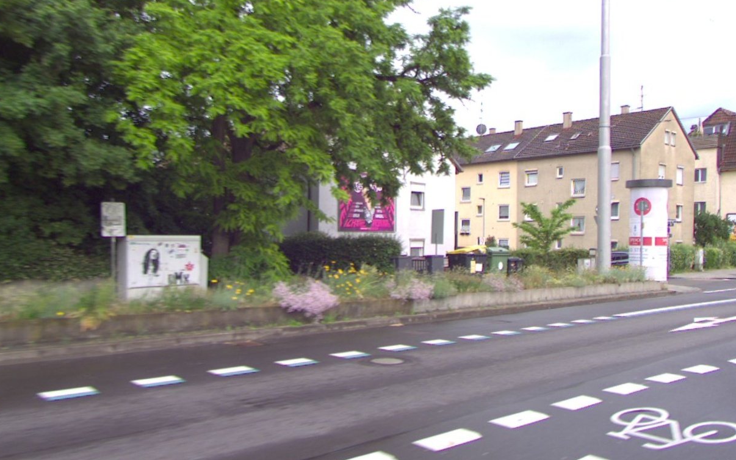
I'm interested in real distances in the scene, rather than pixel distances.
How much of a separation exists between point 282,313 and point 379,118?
7212 mm

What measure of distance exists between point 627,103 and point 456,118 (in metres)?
35.4

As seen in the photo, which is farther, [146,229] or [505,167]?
[505,167]

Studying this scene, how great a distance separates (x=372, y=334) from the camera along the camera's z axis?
35.3 feet

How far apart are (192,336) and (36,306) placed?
7.53 ft

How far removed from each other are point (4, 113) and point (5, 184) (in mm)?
2602

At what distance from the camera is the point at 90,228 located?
1354 centimetres

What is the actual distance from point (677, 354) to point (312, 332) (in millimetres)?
5785

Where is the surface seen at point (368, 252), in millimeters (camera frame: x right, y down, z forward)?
(-5, 727, 20255)

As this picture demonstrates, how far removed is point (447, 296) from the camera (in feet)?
47.2

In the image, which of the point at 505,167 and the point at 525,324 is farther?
the point at 505,167

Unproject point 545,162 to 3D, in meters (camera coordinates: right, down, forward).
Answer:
(13.74, -5.03, 48.29)

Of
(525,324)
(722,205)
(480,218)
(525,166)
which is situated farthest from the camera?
(722,205)

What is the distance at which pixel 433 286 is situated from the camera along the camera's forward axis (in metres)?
13.9

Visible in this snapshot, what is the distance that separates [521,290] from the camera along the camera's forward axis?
54.6 ft

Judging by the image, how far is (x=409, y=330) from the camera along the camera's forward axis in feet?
37.4

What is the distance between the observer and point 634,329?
12.0 metres

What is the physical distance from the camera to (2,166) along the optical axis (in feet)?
37.7

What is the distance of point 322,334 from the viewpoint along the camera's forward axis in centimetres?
1091

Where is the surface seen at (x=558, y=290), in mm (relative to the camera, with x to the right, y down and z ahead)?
(5517, 1692, 18001)

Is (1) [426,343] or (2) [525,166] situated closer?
(1) [426,343]

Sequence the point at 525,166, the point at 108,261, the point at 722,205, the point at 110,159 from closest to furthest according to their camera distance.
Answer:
the point at 110,159 < the point at 108,261 < the point at 525,166 < the point at 722,205

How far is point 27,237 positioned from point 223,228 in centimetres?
593
